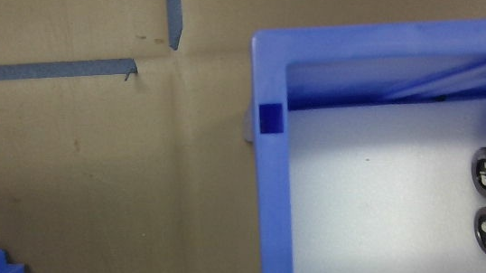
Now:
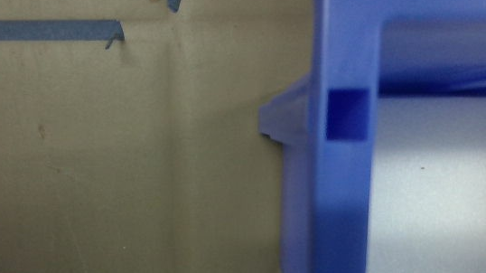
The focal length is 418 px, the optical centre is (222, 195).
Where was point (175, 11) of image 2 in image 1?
[175, 49]
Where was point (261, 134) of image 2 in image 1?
[244, 139]
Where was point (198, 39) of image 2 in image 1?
[193, 70]
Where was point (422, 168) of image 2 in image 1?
[367, 160]
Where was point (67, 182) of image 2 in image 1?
[97, 184]
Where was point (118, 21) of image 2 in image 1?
[133, 59]
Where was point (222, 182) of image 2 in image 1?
[217, 178]
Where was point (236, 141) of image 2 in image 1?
[226, 146]
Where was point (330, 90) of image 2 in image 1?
[262, 108]
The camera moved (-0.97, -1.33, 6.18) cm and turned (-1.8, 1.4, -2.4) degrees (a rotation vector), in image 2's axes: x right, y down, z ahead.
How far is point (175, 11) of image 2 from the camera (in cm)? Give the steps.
In image 1: (175, 49)
Lens distortion: small
Without the rotation = (175, 49) rotated by (1.8, -1.4, 2.4) degrees = (171, 32)
Shift in y = 32 - 11 = 21 px
Pixels from centre = 32 - 195 = -163 px
Depth = (focal length * move down - pixels from centre * move ahead) / shift = (418 * (-1.33) - (-163) * 6.18) / 21 = (-555.94 - (-1007.34)) / 21 = 451.4 / 21 = 21.5 cm
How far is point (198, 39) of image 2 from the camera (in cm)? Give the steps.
In image 1: (193, 70)
Lens distortion: small
Without the rotation = (193, 70) rotated by (1.8, -1.4, 2.4) degrees = (188, 54)
Shift in y = 54 - 39 = 15 px
Pixels from centre = 54 - 195 = -141 px
Depth = (focal length * move down - pixels from centre * move ahead) / shift = (418 * (-1.33) - (-141) * 6.18) / 15 = (-555.94 - (-871.38)) / 15 = 315.44 / 15 = 21.0 cm
